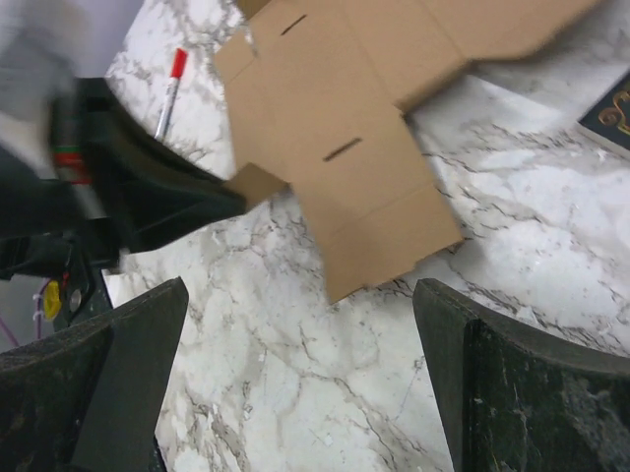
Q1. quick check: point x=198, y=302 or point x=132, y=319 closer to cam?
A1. point x=132, y=319

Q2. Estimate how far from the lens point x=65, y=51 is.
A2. around 150 mm

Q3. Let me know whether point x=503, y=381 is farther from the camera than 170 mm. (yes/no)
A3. no

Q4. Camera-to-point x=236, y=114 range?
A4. around 365 mm

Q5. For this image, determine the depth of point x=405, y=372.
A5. around 236 mm

